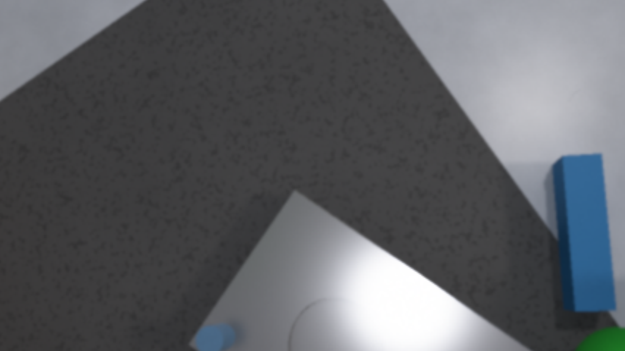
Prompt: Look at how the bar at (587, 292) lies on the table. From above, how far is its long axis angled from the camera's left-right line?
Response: approx. 89°

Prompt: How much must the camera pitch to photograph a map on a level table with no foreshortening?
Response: approx. 14°

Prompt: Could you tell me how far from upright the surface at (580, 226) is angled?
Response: approx. 90°

